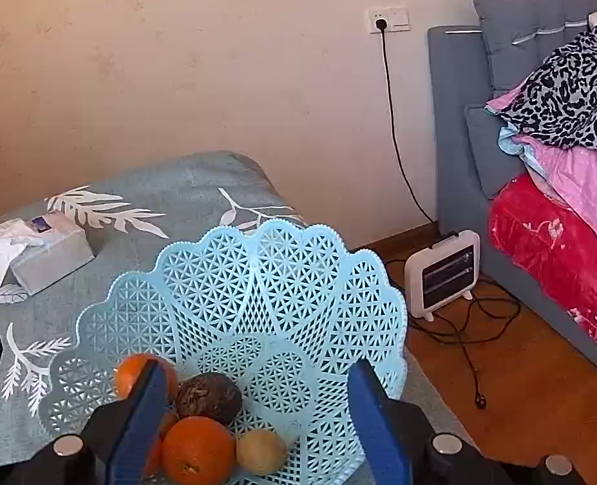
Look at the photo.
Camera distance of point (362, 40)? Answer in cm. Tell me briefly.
Point (362, 40) appears at a camera distance of 121.3 centimetres.
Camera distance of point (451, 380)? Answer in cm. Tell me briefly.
Point (451, 380) appears at a camera distance of 106.3 centimetres.
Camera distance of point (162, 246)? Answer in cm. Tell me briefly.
Point (162, 246) appears at a camera distance of 41.7 centimetres.
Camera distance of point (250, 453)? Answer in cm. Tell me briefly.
Point (250, 453) appears at a camera distance of 17.4 centimetres.
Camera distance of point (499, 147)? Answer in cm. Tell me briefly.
Point (499, 147) appears at a camera distance of 120.4 centimetres.
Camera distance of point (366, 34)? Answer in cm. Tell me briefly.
Point (366, 34) appears at a camera distance of 120.8 centimetres.
